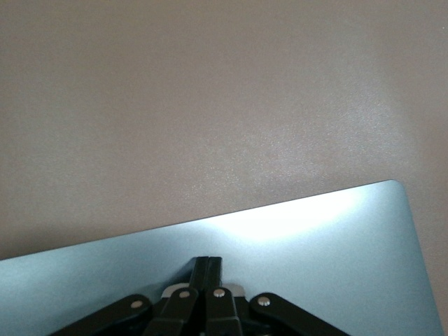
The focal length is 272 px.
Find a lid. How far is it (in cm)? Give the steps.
Pixel: (321, 238)
Edges: (17, 258), (422, 258)
Apparent size = 422 - 17 = 405 px
Physical size: about 26.0 cm
Distance = focal length * physical size / apparent size = 272 * 26.0 / 405 = 17.5 cm
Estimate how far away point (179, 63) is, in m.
0.186
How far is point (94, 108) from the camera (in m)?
0.174
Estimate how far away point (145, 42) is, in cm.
18.5
